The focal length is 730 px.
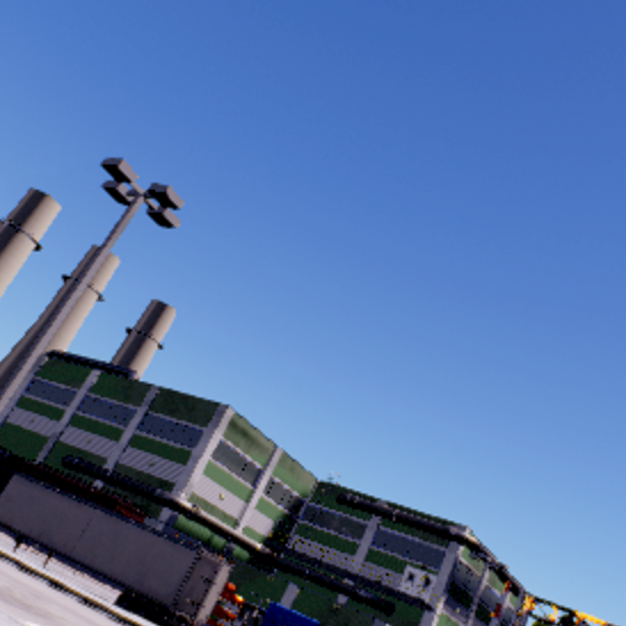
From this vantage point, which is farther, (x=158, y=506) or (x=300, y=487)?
(x=300, y=487)

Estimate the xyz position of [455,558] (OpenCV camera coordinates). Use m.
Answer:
(12.40, 20.75, 60.51)

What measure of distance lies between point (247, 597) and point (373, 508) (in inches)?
520

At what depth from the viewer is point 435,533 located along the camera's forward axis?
201 ft

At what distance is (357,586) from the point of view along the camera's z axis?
61.1 m

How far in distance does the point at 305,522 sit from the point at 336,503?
3520 millimetres

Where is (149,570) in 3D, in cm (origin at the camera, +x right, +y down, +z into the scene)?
(-727, 1196, 3508)

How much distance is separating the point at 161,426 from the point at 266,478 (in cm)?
1016

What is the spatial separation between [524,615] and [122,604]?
21453 millimetres

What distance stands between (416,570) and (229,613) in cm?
1878

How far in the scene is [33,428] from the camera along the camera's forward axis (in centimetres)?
6978

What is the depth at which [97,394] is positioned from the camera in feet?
224

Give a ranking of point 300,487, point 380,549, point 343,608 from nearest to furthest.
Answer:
point 343,608, point 380,549, point 300,487

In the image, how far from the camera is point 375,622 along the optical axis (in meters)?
52.6

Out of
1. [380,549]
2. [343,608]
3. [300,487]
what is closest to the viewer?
[343,608]

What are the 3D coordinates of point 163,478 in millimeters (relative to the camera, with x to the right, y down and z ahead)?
(-11217, 13044, 59148)

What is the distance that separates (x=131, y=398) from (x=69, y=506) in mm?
26146

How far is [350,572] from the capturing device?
200 ft

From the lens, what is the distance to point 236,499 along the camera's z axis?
6255 cm

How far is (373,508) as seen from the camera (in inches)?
2562

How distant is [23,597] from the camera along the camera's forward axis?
2414 cm
